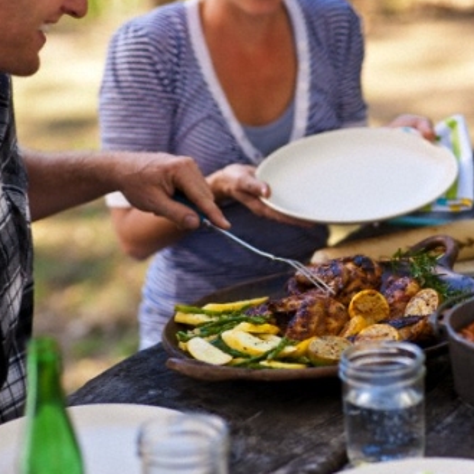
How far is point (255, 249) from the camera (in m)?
2.459
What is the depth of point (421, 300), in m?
2.314
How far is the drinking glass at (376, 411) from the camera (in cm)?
188.0
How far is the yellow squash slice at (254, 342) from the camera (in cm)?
223.2
